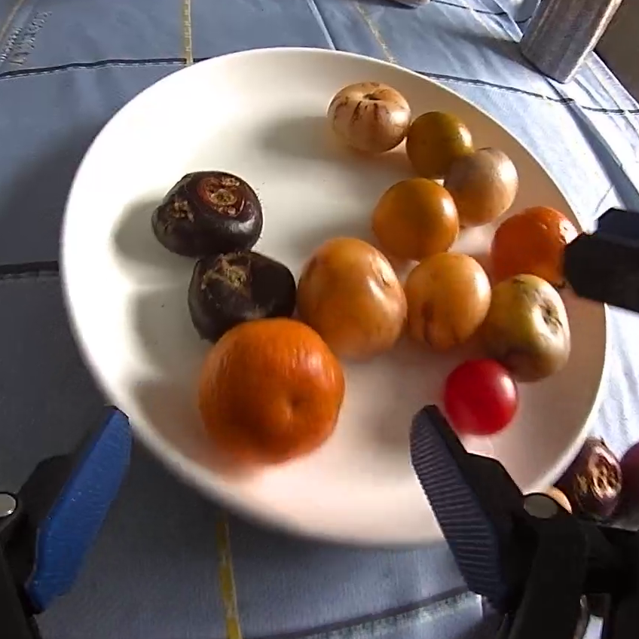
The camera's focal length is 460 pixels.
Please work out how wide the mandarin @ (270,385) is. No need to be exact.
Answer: 0.05 metres
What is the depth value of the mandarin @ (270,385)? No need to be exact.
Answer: 0.13 metres
